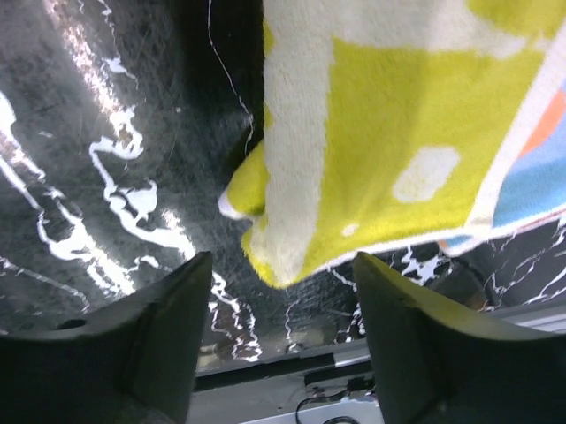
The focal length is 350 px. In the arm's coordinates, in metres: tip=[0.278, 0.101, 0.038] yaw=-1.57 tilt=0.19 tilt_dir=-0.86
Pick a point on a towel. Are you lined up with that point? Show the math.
Towel: at (405, 105)
Spot straight below the gripper: (280, 247)
Offset right in the image ≈ 0.042 m
Offset up in the image ≈ 0.065 m
Image right, in the arm's axes = (cos(yaw), sin(yaw)) = (cos(-1.57), sin(-1.57)) = (0.001, -1.000)
Image up, in the arm's axes = (-sin(yaw), cos(yaw)) = (1.000, 0.001)
Move = offset right * image right + offset up * image up = 0.042 * (0.001, -1.000) + 0.065 * (1.000, 0.001) = (0.065, -0.042) m
Goal = tip + move = (0.278, 0.101) + (0.065, -0.042) = (0.343, 0.059) m
Length of the move = sqrt(0.065^2 + (-0.042)^2) = 0.077 m
Lined up (within 0.02 m)? 0.077 >= 0.02, so no
